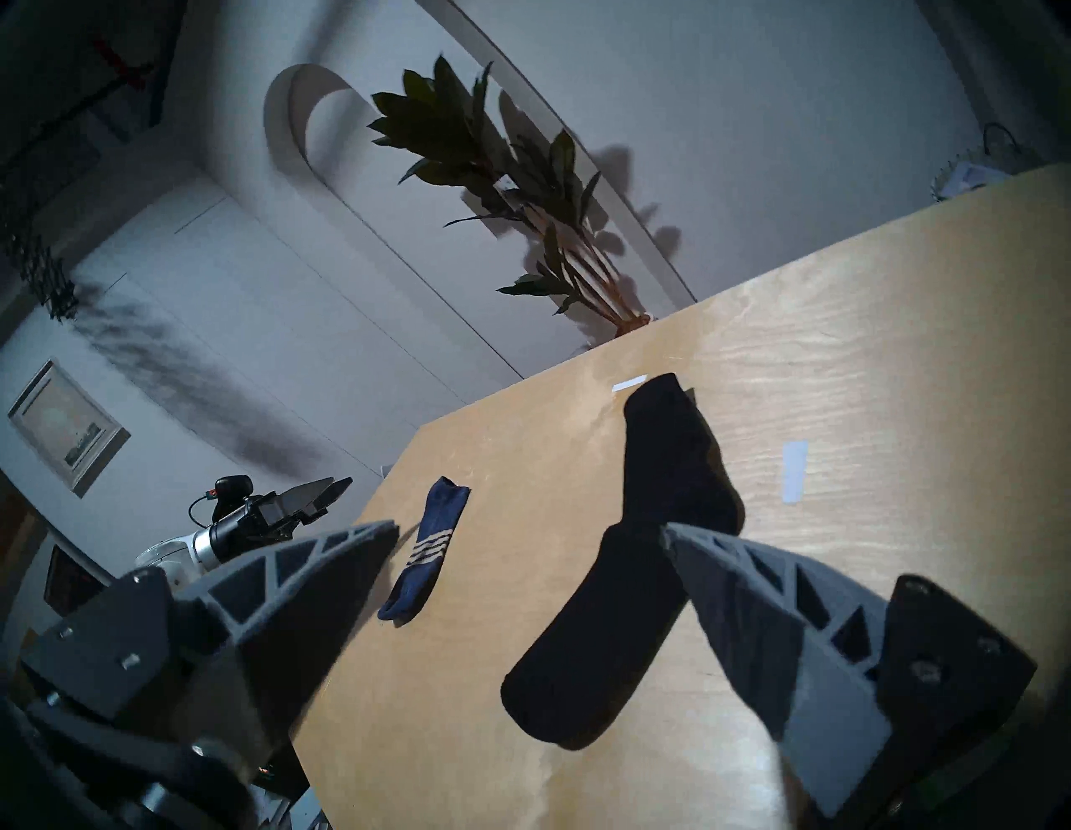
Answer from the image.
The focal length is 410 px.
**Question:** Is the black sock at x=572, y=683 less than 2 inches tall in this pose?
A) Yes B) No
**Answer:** A)

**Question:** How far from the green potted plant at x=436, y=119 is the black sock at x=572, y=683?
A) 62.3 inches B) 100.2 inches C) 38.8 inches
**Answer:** A)

